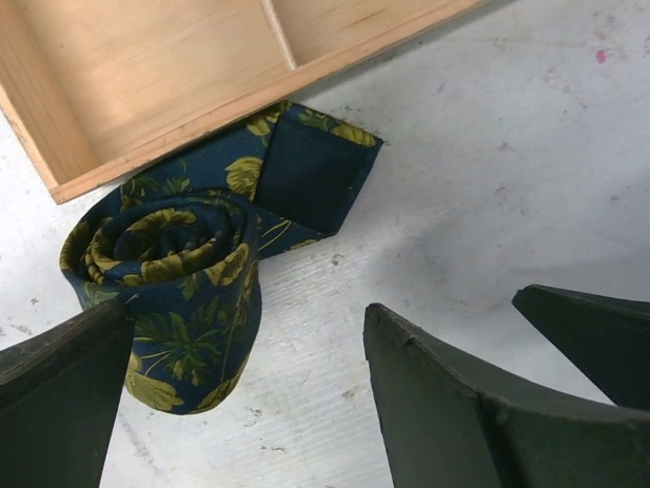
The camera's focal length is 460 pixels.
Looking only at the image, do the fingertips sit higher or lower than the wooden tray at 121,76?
lower
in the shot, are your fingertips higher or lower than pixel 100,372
higher
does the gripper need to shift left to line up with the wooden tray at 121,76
yes
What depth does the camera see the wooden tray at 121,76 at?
8 in
